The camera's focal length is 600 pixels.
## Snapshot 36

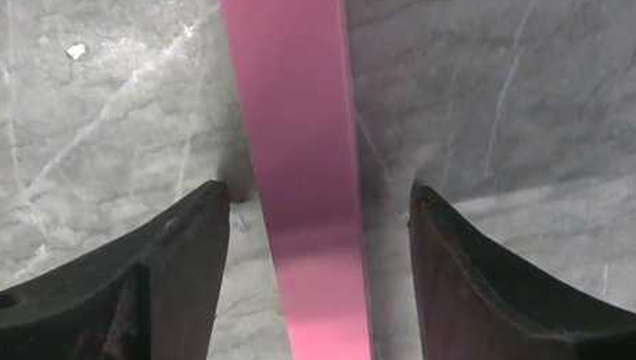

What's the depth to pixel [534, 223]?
Around 15.6 centimeters
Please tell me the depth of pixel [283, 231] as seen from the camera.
Around 13.9 centimeters
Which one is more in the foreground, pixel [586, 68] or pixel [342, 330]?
Pixel [586, 68]
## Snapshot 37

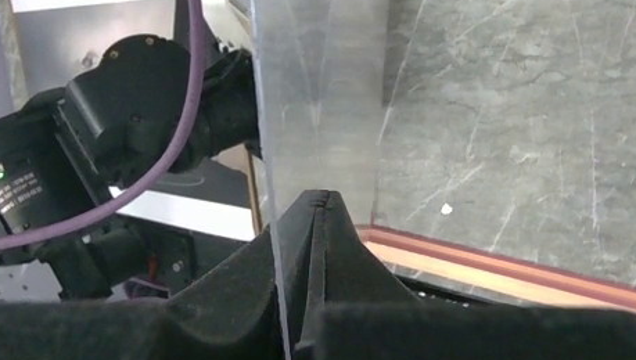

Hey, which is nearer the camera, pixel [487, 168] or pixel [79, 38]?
Pixel [487, 168]
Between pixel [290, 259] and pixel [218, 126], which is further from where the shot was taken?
Pixel [218, 126]
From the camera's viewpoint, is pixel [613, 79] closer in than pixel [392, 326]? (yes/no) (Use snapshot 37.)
No
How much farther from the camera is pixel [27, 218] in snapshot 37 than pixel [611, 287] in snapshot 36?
18.6 centimeters
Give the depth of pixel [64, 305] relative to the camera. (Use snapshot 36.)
Around 7.6 centimeters
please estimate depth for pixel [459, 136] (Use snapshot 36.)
Around 13.9 centimeters
